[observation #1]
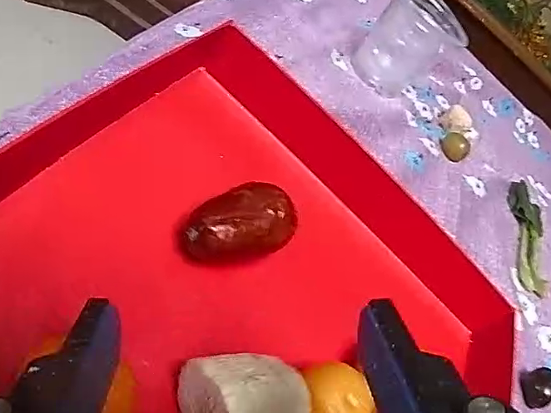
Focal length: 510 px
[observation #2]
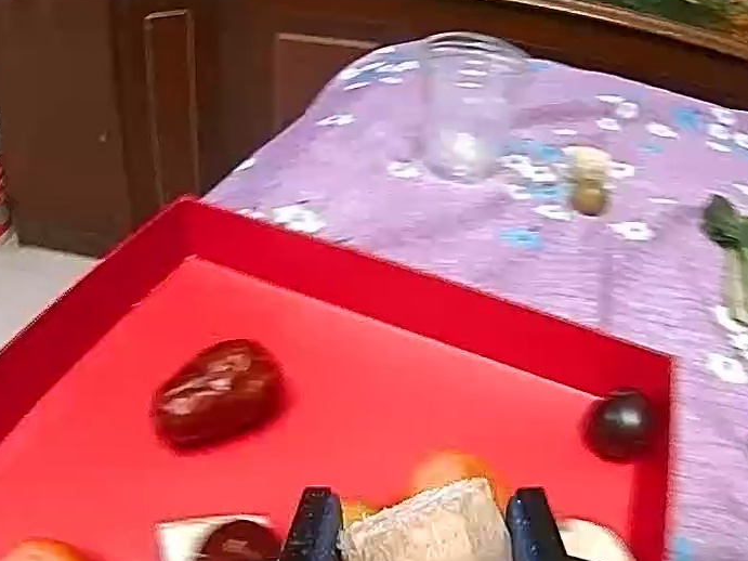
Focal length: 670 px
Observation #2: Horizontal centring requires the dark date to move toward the right.
